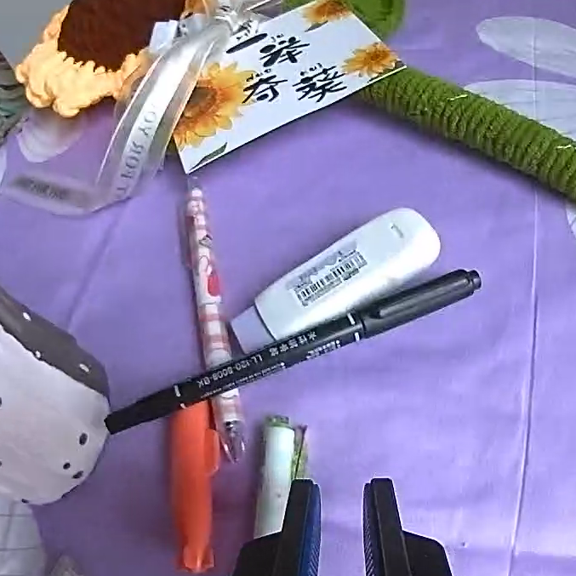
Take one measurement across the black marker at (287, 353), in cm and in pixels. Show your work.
Physical size ≈ 14.0 cm
Edge pixels: (106, 426), (479, 277)
Size in the image = sqrt((479 - 106)^2 + (426 - 277)^2) = 402 px
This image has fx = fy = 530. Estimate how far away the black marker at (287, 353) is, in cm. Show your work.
Depth = focal length * physical size / size in the image = 530 * 14.0 / 402 = 18.5 cm
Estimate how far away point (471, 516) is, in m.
0.149
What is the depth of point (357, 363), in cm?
17.9
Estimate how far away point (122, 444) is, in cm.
18.3
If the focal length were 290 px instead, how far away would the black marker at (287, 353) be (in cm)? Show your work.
Depth = focal length * physical size / size in the image = 290 * 14.0 / 402 = 10.1 cm
